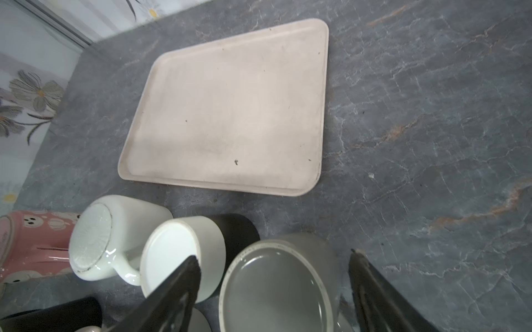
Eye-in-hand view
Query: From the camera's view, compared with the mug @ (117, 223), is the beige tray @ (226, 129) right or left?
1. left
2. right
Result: 2
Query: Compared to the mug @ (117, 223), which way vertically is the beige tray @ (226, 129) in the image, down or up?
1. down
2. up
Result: 2
